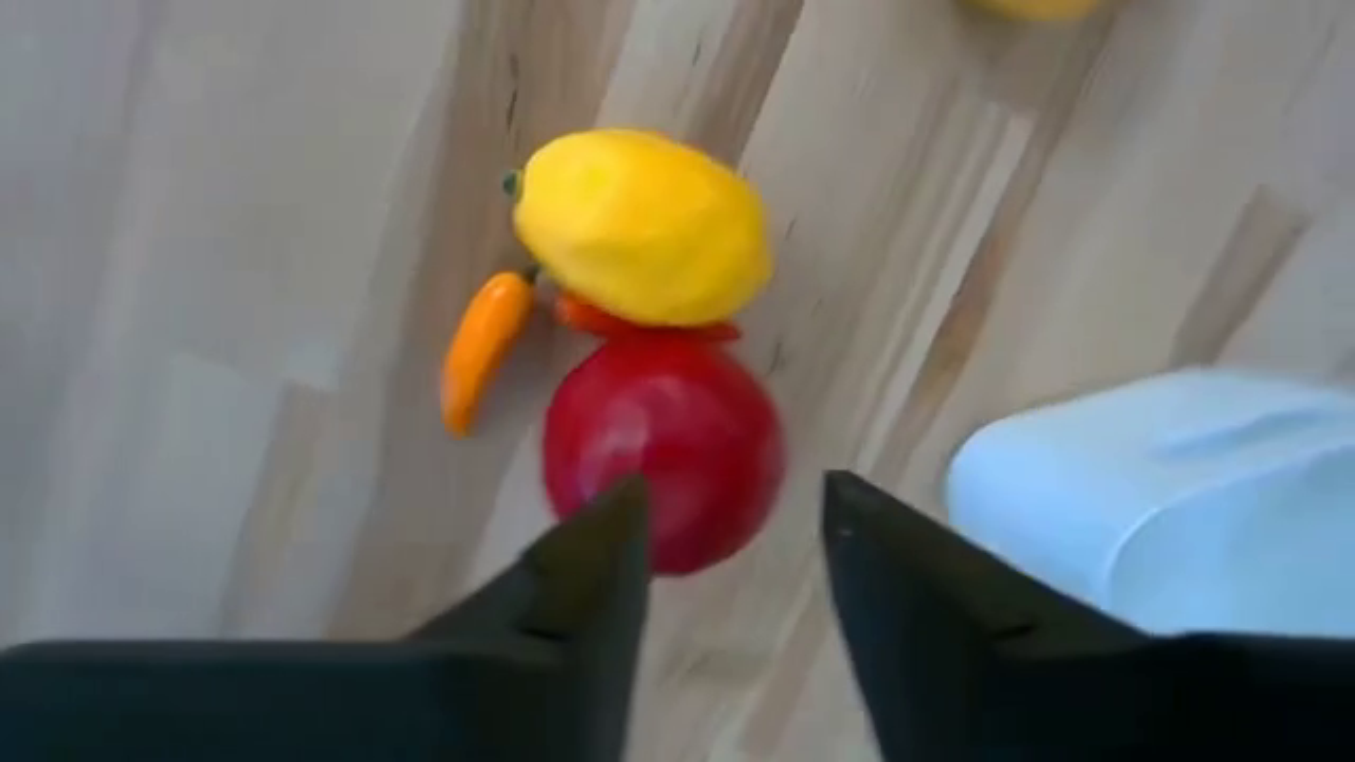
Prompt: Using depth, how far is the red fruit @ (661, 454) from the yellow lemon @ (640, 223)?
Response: 5.6 centimeters

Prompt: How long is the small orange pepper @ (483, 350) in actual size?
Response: 5.0 centimeters

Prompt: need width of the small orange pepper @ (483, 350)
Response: 1.5 centimeters

